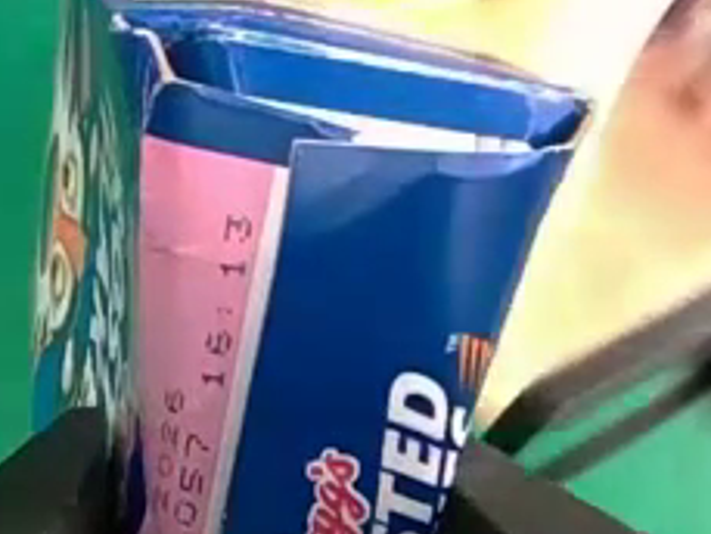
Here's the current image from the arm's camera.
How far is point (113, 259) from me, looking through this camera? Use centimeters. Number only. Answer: 9.1
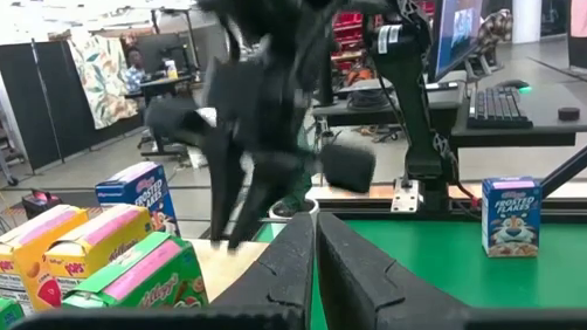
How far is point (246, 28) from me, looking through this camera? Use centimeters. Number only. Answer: 28.0
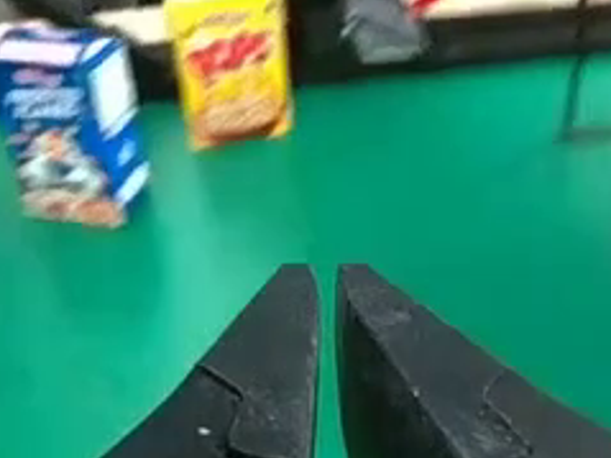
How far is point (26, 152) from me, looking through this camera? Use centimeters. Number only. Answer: 52.5
